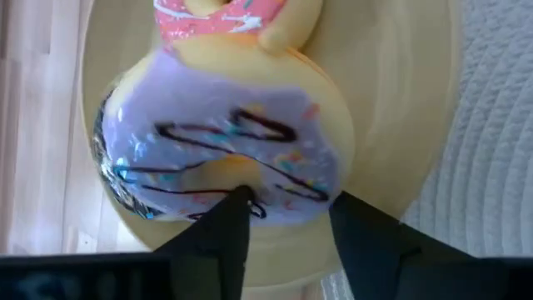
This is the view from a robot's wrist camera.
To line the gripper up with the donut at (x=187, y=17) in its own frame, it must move 7.1 centimeters up.
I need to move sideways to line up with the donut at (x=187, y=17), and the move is 4.6 centimeters to the left.
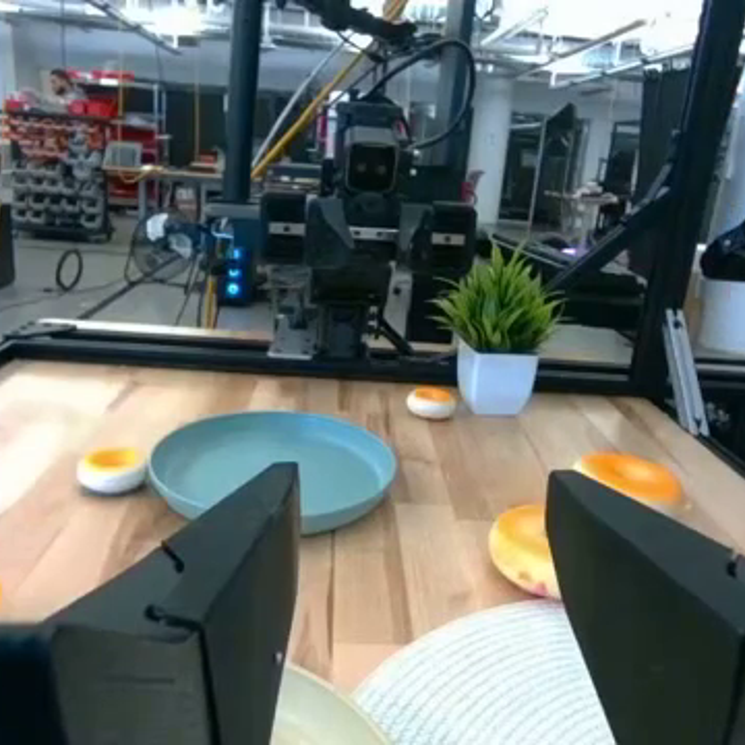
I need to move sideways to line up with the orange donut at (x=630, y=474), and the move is 17.0 centimeters to the right.
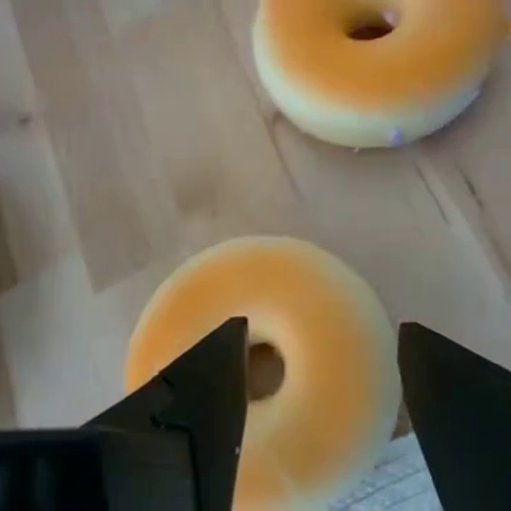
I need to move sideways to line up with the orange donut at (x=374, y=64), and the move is 1.7 centimeters to the right.
